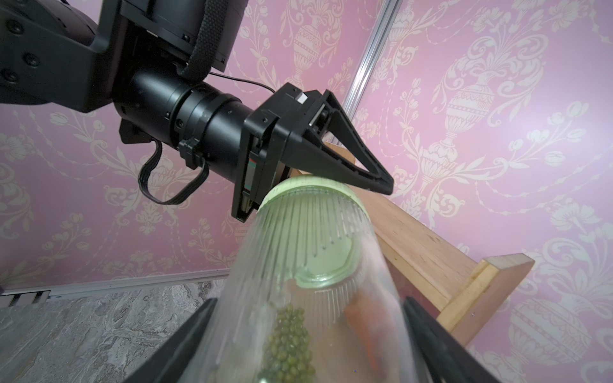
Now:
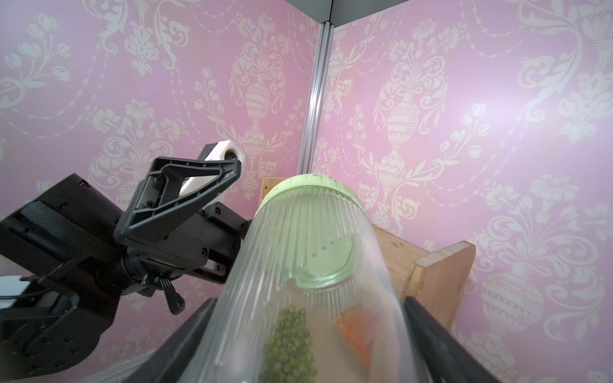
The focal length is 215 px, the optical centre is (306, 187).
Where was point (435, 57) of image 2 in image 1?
[535, 36]
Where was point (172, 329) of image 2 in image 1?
[174, 262]
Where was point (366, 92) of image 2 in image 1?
[432, 65]
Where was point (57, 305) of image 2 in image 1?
moved
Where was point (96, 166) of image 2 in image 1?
hidden
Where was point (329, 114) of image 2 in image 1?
[378, 83]
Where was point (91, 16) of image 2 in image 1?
out of view
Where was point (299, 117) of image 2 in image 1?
[345, 79]
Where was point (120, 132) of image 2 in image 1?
hidden
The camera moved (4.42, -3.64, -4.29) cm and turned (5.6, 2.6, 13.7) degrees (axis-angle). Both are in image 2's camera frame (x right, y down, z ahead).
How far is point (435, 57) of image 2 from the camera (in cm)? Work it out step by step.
Same point in image 1: (535, 36)
Lens distortion: small, but non-square pixels can throw off triangulation
Depth by eye ~ 47.7 cm
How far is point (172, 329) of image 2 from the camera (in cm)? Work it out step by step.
Same point in image 1: (174, 262)
Lens distortion: small, but non-square pixels can throw off triangulation
Depth by eye ~ 65.0 cm
